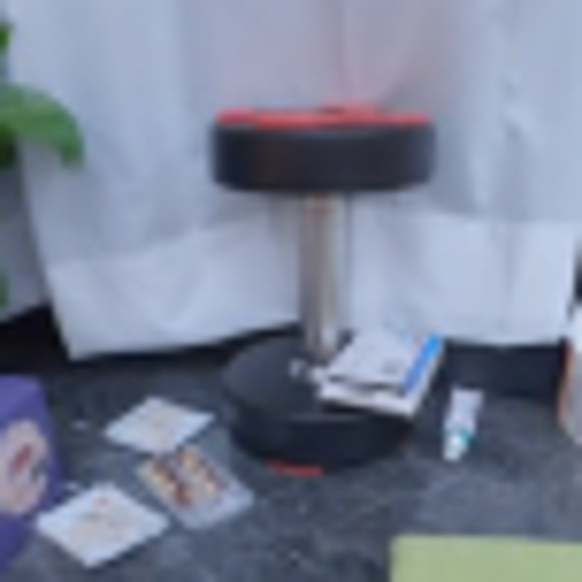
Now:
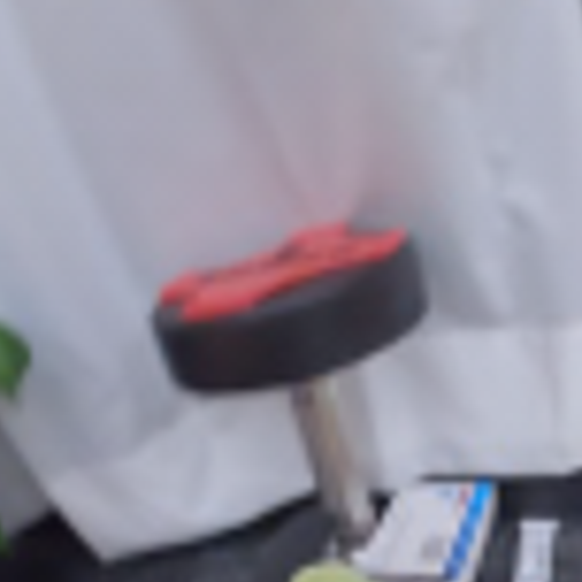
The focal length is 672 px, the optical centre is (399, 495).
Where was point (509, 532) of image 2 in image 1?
[443, 391]
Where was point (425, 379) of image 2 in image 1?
[400, 246]
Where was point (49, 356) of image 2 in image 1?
[96, 148]
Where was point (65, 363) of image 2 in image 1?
[107, 158]
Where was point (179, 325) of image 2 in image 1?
[240, 131]
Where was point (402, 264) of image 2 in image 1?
[425, 135]
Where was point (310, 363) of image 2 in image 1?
[344, 183]
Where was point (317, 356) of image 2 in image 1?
[351, 179]
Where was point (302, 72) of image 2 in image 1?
out of view
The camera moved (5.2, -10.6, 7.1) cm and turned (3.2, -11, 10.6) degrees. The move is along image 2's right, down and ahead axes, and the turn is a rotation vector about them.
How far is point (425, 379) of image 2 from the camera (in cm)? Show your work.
In image 1: (400, 246)
Lens distortion: too large to triangulate
Depth by eye ≈ 48.3 cm
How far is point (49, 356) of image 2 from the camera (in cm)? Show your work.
In image 1: (96, 148)
Lens distortion: too large to triangulate
Depth by eye ≈ 41.4 cm
